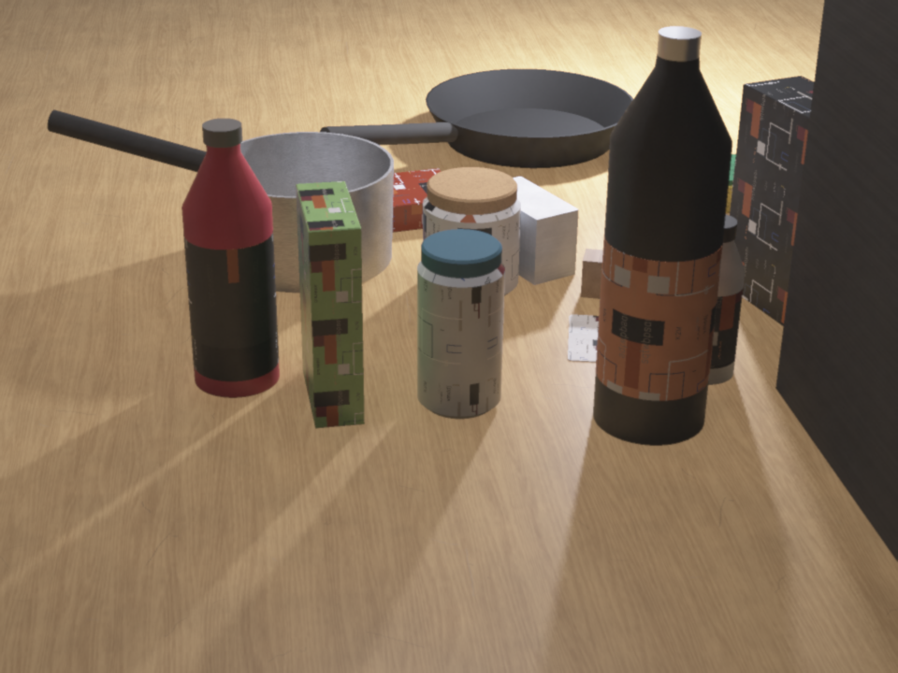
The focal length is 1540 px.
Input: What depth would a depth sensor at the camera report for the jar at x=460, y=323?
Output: The depth is 46 inches.
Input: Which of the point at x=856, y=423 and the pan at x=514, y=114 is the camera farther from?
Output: The pan at x=514, y=114 is further away.
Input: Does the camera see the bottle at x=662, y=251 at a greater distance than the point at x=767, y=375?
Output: nope
